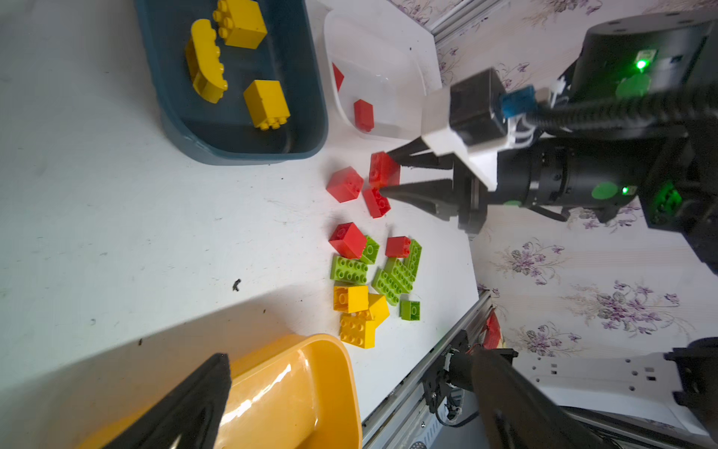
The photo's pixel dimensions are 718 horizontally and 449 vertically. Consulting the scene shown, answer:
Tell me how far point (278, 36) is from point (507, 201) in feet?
1.069

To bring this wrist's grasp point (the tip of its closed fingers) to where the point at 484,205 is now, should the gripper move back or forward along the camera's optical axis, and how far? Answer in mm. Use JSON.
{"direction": "forward", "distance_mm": 134}

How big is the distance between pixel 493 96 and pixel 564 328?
0.772 meters

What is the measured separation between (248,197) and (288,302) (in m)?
0.126

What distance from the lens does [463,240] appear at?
2.224 feet

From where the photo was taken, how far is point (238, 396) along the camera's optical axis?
0.255 metres

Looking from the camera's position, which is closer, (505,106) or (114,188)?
(505,106)

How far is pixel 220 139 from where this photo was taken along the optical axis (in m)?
0.270

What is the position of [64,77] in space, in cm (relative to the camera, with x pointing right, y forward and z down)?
(-22.7, 19.6, -10.5)

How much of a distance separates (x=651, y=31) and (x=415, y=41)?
561 millimetres

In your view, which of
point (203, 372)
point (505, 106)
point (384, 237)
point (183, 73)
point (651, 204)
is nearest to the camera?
point (203, 372)

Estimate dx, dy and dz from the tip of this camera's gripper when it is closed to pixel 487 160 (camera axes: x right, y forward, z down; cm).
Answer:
(10.1, 9.7, -9.4)

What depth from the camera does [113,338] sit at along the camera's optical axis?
0.653 ft

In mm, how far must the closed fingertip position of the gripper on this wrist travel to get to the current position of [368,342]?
255

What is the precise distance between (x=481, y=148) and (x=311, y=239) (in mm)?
235

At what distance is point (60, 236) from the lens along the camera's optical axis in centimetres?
18.6

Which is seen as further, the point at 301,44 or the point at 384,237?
the point at 384,237

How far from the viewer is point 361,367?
1.237 feet

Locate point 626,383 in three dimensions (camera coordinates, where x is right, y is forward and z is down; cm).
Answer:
(34.8, 32.2, 19.5)

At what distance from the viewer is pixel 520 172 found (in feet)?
0.705

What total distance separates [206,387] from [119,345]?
7.56 inches

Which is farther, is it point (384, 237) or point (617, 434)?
point (617, 434)

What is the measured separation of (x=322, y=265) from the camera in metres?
0.348

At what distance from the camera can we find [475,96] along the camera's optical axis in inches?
6.00

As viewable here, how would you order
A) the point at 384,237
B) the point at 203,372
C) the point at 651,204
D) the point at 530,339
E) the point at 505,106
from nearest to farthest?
1. the point at 203,372
2. the point at 505,106
3. the point at 651,204
4. the point at 384,237
5. the point at 530,339

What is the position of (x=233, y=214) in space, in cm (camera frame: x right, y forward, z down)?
(-13.2, 27.3, -0.7)

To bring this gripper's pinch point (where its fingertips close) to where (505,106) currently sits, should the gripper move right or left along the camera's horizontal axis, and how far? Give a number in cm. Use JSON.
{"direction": "right", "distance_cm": 9.1}
